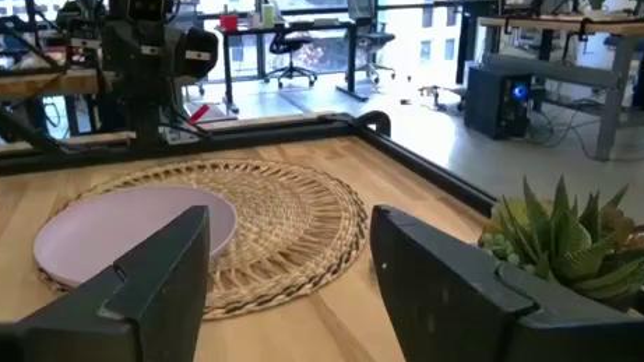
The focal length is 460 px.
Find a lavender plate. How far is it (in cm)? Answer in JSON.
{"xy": [105, 224], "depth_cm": 50.3}
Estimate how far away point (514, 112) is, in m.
3.234
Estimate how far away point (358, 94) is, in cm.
445.8
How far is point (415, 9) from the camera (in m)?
4.652
